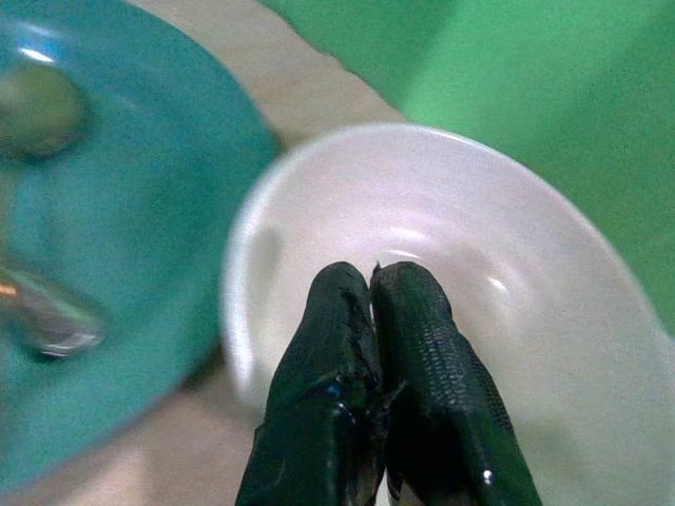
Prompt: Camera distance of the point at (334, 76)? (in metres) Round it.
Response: 0.29

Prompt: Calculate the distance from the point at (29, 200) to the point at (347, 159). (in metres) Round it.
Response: 0.13

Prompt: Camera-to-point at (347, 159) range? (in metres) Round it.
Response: 0.16

